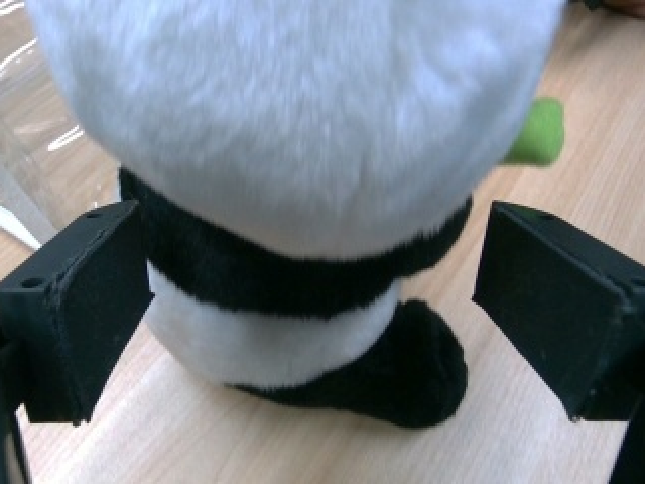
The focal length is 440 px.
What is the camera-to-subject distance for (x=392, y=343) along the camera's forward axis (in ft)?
0.533

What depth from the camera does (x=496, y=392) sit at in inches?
7.47

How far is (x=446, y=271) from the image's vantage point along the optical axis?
225mm

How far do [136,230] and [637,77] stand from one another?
0.337m

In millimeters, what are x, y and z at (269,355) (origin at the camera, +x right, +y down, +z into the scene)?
(-17, 35, 133)

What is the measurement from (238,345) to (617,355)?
0.308 ft

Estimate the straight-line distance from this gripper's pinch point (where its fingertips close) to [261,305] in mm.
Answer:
29

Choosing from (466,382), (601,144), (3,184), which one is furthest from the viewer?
(601,144)

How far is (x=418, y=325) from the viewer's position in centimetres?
16.4

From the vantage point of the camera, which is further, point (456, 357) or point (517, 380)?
point (517, 380)

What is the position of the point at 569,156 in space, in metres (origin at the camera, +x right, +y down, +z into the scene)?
(0.141, -0.049, 0.262)

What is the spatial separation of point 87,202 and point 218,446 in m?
0.166

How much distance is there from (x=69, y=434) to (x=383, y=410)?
13.5 cm

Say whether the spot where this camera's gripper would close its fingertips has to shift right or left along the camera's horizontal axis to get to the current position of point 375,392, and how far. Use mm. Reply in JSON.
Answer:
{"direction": "right", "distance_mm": 23}

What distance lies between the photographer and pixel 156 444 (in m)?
0.178

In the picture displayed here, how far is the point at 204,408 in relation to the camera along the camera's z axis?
7.35 inches

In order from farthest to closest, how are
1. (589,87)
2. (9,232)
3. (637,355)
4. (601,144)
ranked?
(589,87) → (601,144) → (9,232) → (637,355)

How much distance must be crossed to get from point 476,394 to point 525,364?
26 mm

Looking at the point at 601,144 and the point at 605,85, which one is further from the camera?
the point at 605,85

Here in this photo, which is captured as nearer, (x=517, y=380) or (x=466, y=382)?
(x=466, y=382)

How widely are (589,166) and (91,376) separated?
0.894 feet

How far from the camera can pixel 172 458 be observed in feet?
0.575

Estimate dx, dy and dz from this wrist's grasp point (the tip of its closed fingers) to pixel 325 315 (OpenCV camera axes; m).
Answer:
(0.005, 0.025, 0.018)

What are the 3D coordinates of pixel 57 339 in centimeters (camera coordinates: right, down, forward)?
(-4.3, 1.6, 6.8)

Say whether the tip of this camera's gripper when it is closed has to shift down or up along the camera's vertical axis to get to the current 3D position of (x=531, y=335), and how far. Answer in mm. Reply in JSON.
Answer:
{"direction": "down", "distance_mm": 23}

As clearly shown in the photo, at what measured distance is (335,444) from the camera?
0.585 feet

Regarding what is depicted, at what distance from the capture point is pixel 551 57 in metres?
0.316
